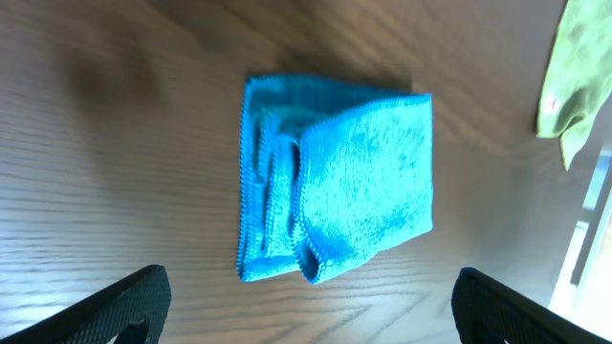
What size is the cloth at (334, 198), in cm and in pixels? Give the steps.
Real size ≈ 12.9 cm
Opposite edges: (333, 276), (338, 81)
Apparent size = sqrt((338 - 333)^2 + (276 - 81)^2) = 195 px
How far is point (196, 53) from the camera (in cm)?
16.1
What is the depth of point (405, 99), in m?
0.210
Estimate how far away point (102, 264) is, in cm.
15.8
